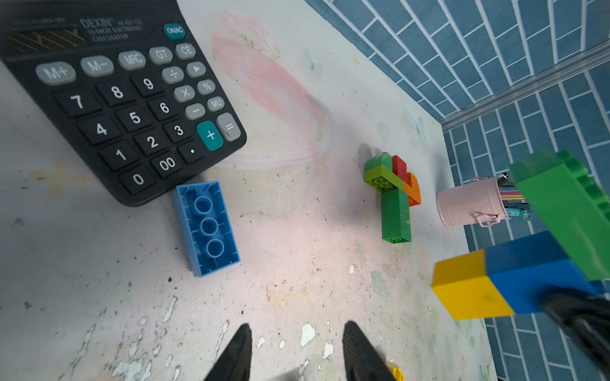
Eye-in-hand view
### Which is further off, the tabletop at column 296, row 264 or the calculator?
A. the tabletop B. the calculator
A. the tabletop

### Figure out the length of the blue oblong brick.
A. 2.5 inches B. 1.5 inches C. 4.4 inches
A. 2.5 inches

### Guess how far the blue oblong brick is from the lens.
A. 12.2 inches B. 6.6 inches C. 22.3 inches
B. 6.6 inches

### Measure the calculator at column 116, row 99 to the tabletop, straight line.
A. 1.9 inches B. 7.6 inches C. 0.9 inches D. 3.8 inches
B. 7.6 inches

